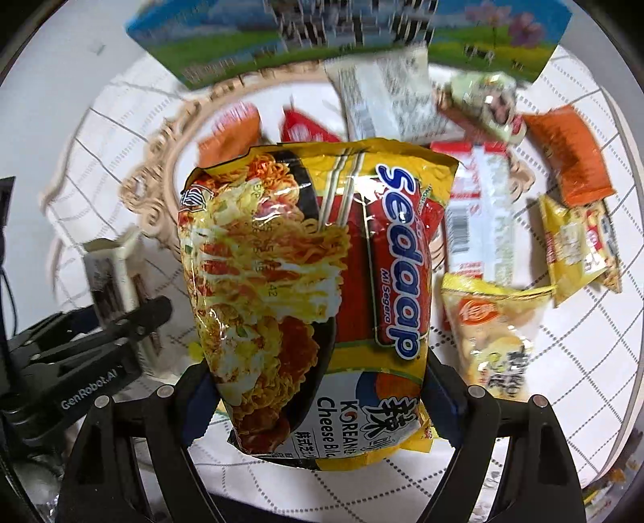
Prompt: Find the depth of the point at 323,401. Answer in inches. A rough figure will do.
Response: 3 in

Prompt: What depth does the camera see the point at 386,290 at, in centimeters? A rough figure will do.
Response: 7 cm

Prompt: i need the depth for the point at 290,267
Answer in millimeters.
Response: 73 mm

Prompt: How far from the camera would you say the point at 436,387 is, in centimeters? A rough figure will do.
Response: 7 cm

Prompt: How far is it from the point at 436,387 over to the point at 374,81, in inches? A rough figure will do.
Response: 6 in

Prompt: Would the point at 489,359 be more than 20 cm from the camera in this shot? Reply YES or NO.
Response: NO

